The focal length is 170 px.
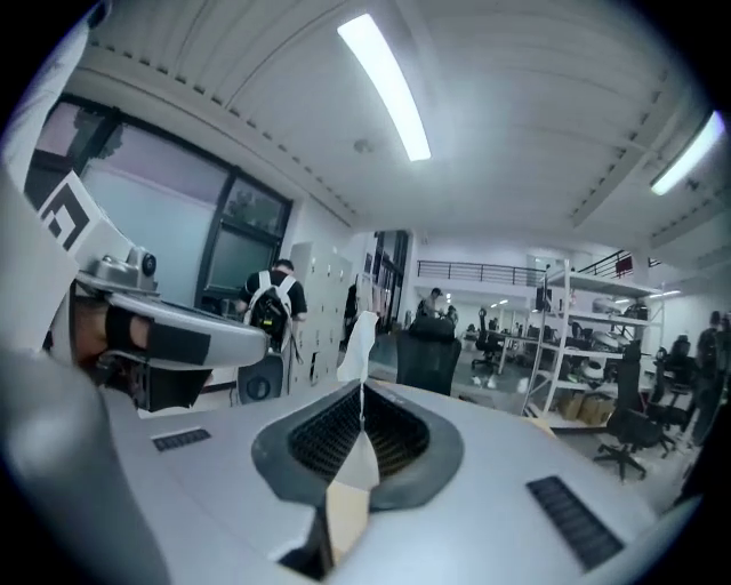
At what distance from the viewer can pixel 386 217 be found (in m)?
2.901

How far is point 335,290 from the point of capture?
2415 mm

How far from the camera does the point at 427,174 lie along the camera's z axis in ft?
5.834

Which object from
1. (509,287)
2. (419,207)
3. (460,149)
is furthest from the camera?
(509,287)

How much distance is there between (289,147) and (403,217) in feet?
6.518

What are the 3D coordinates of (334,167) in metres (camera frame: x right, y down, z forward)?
(-0.385, -1.648, 1.922)

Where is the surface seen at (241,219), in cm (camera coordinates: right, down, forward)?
(-151.1, -92.8, 178.0)

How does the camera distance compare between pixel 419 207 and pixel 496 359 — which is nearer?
pixel 419 207

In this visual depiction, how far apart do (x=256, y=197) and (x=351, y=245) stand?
1891mm

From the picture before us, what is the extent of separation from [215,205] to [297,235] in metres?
1.094

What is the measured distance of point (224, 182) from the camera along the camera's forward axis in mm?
1492

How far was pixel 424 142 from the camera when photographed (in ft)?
3.486

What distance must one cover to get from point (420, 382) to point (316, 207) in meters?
2.607

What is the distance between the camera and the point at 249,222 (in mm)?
1887

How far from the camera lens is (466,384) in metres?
2.211

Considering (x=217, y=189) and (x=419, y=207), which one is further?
(x=419, y=207)

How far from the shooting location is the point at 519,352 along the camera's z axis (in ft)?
11.869

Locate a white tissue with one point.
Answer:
[360,344]
